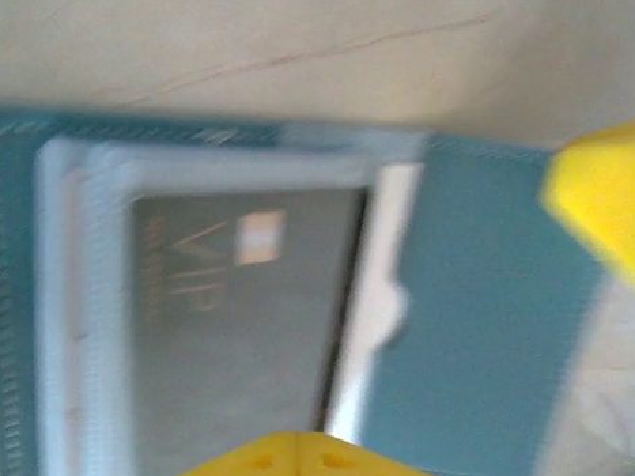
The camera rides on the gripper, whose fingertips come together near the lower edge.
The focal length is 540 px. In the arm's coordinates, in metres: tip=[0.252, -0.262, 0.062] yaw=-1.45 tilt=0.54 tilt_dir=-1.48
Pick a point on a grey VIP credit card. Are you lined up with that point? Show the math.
Grey VIP credit card: at (239, 324)
Going straight down, the gripper lands at: (211, 347)
Gap right in the picture ≈ 0.008 m
Gap up in the picture ≈ 0.004 m
Picture right, in the arm's axes = (cos(yaw), sin(yaw)) = (cos(-1.45), sin(-1.45)) = (0.121, -0.993)
Picture up, in the arm's axes = (-sin(yaw), cos(yaw)) = (0.993, 0.121)
Move = gap right · picture right + gap up · picture up = 0.008 · (0.121, -0.993) + 0.004 · (0.993, 0.121) = (0.005, -0.007) m
Target = tip + move = (0.252, -0.262) + (0.005, -0.007) = (0.257, -0.269) m
Distance to move = √(0.005² + (-0.007)²) = 0.009 m
Lined up (within 0.02 m)? 0.009 < 0.02, so yes
